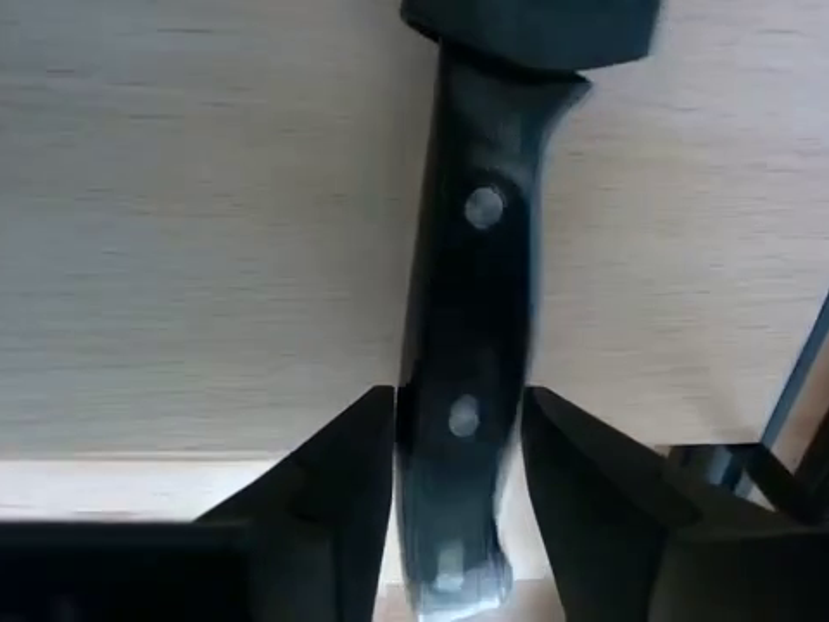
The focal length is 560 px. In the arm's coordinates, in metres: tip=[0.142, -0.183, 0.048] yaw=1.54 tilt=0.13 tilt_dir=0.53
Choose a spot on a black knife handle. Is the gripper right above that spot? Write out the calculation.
Black knife handle: at (461, 329)
Spot straight below the gripper: (461, 409)
Offset right in the picture ≈ -0.003 m
Offset up in the picture ≈ 0.021 m
Picture right, in the arm's axes = (cos(yaw), sin(yaw)) = (cos(1.54), sin(1.54)) = (0.031, 1.000)
Picture up, in the arm's axes = (-sin(yaw), cos(yaw)) = (-1.000, 0.031)
Move = offset right × picture right + offset up × picture up = -0.003 × (0.031, 1.000) + 0.021 × (-1.000, 0.031) = (-0.021, -0.002) m
Target = tip + move = (0.142, -0.183) + (-0.021, -0.002) = (0.121, -0.185) m
Distance to move = √((-0.021)² + (-0.002)²) = 0.021 m
Lined up (within 0.02 m)? 0.021 ≥ 0.02, so no
